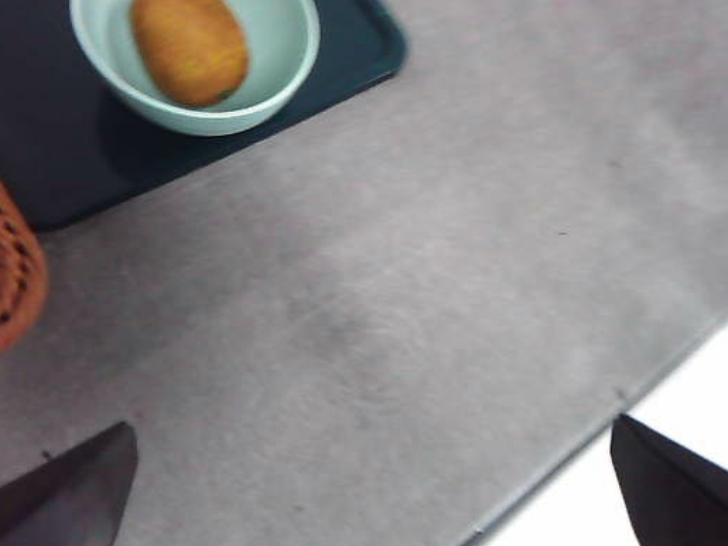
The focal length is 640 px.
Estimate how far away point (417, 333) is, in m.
0.37
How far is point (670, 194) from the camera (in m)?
0.46
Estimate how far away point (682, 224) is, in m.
0.45
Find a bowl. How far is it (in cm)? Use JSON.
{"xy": [283, 14], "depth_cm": 36.8}
